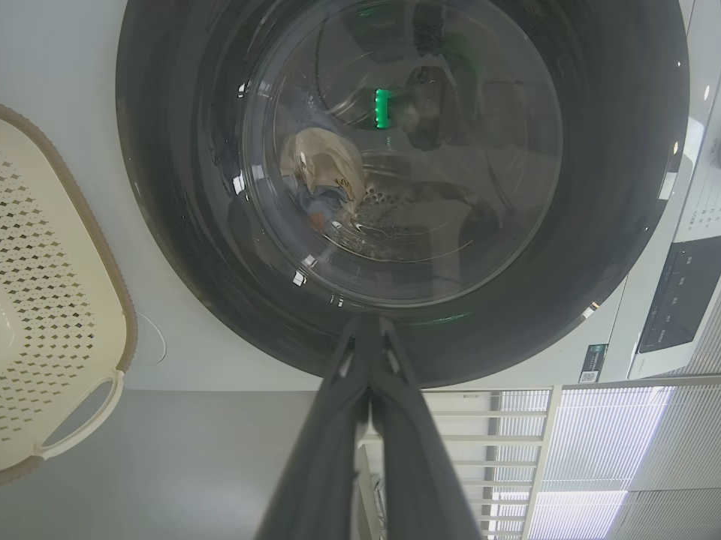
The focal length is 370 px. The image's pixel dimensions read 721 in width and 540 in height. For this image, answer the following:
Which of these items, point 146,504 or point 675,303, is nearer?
point 675,303

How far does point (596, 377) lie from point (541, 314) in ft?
0.569

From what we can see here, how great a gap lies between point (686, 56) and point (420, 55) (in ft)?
0.673

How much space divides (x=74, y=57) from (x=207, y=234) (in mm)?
199

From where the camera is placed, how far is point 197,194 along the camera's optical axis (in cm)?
35.2

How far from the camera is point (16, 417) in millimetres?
357

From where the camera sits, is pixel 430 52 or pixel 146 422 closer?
pixel 430 52

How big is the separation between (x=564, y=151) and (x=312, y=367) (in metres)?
0.336

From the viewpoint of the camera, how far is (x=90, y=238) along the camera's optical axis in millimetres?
408

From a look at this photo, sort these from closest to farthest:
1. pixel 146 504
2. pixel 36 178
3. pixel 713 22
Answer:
pixel 713 22, pixel 36 178, pixel 146 504

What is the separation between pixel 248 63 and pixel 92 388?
36.9 centimetres

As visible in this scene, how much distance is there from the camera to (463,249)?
382 millimetres

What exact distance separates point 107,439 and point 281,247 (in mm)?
448

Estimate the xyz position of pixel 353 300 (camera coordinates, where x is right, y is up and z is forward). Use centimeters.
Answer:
(-0.7, -3.5, 41.5)

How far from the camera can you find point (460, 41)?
31.4 cm

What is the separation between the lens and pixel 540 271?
357mm

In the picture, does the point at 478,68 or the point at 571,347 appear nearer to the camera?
the point at 478,68

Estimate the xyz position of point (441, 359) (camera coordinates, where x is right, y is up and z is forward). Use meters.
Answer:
(0.092, -0.102, 0.405)

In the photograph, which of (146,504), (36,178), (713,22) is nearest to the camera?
(713,22)

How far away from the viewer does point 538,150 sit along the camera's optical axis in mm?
328

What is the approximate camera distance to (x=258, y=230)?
38.8cm

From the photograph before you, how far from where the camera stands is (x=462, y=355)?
398mm

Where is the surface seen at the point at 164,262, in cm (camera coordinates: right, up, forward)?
(-22.9, 0.9, 43.9)
